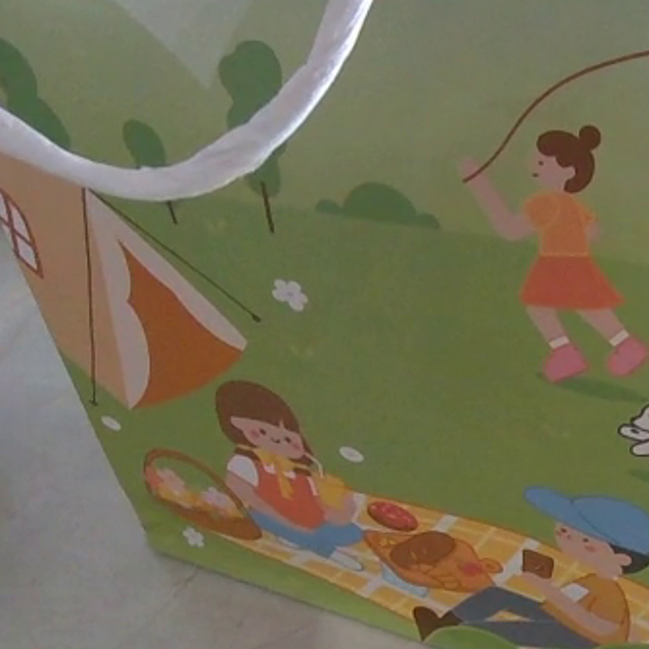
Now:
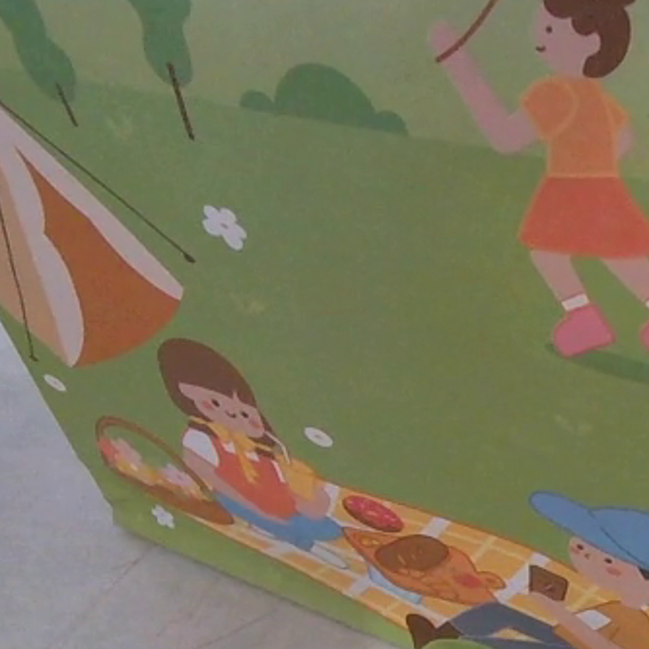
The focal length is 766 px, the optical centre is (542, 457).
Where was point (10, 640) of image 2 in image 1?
[83, 645]
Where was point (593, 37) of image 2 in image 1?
moved
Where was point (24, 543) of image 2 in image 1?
[91, 561]
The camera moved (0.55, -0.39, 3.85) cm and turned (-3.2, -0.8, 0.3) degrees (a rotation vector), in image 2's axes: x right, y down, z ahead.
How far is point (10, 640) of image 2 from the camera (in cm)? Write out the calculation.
Match in image 1: (83, 645)
Lens distortion: too large to triangulate
Depth ≈ 22.4 cm
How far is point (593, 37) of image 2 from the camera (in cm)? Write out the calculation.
Match in image 1: it moved, so can't triangulate
Depth ≈ 8.5 cm
